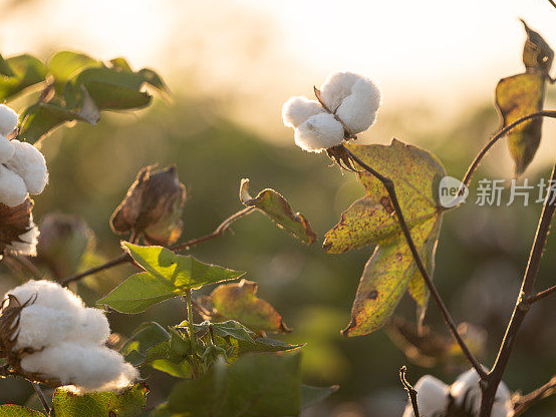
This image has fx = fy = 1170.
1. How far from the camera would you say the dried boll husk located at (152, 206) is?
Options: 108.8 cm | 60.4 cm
60.4 cm
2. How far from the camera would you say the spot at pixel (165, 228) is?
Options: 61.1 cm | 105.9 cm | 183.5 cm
61.1 cm
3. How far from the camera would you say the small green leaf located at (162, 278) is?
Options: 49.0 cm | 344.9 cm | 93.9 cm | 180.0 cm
49.0 cm
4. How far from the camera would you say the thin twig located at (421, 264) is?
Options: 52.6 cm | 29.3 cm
52.6 cm
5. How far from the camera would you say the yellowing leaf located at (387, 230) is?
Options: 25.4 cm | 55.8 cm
55.8 cm
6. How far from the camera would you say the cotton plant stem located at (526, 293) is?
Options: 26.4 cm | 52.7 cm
52.7 cm
